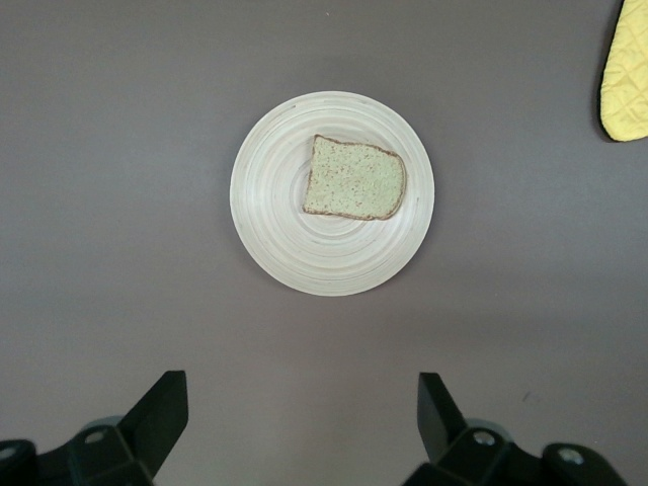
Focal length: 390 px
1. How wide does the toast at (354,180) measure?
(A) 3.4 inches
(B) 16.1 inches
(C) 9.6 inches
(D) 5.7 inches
D
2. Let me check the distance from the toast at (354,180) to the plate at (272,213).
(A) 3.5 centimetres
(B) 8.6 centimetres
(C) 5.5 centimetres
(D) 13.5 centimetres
D
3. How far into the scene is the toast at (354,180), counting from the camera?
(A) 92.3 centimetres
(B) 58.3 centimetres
B
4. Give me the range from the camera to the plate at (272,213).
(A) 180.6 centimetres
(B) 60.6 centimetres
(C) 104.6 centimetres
B
